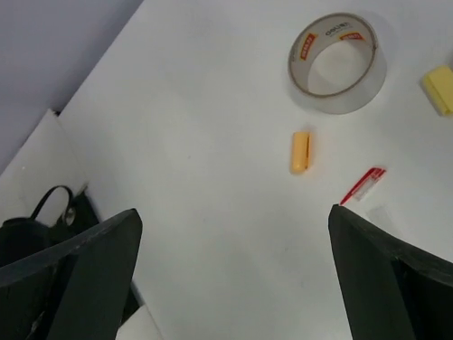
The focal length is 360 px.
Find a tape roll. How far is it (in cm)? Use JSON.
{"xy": [346, 28], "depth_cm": 34.6}
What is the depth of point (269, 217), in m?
0.378
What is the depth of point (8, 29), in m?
0.492
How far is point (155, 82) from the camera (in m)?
0.501
